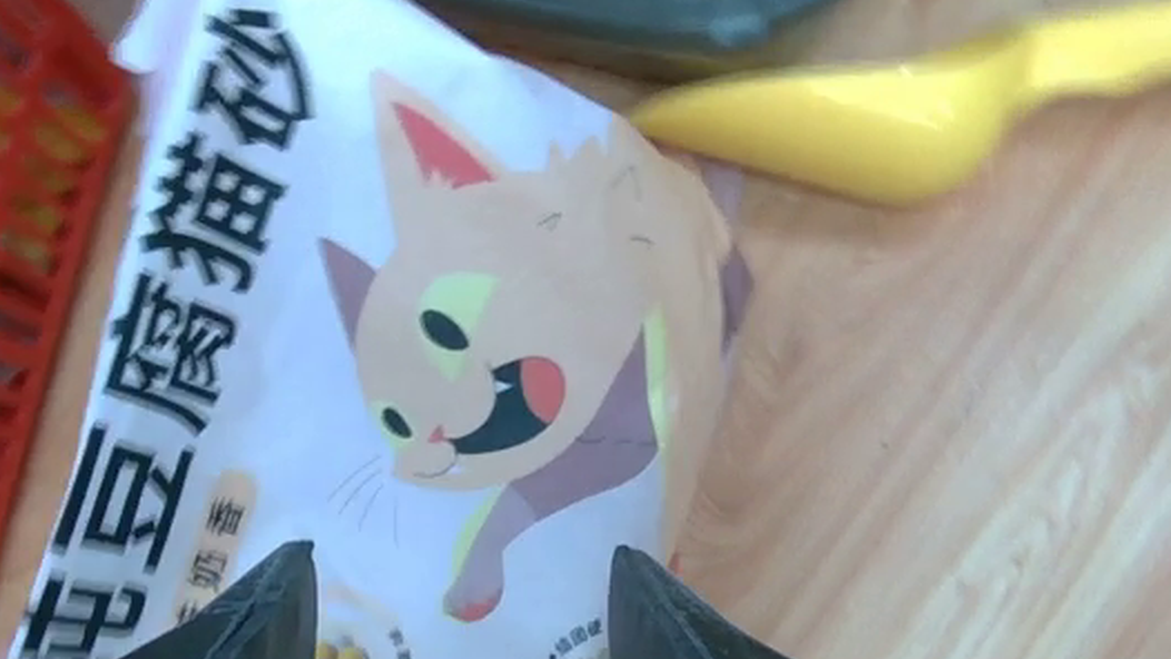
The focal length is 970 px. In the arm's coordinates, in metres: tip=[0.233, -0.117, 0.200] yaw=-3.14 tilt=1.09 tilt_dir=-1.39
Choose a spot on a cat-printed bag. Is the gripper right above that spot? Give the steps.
Cat-printed bag: at (435, 286)
Going straight down, the gripper lands at: (584, 586)
Error right in the image ≈ -0.026 m
Error up in the image ≈ 0.067 m
Image right, in the arm's axes = (cos(yaw), sin(yaw)) = (cos(-3.14), sin(-3.14)) = (-1.000, -0.002)
Image up, in the arm's axes = (-sin(yaw), cos(yaw)) = (0.002, -1.000)
Move = error right · image right + error up · image up = -0.026 · (-1.000, -0.002) + 0.067 · (0.002, -1.000) = (0.026, -0.067) m
Target = tip + move = (0.233, -0.117) + (0.026, -0.067) = (0.259, -0.184) m
Distance to move = √(0.026² + (-0.067)²) = 0.072 m
Lined up (within 0.02 m)? 0.072 ≥ 0.02, so no
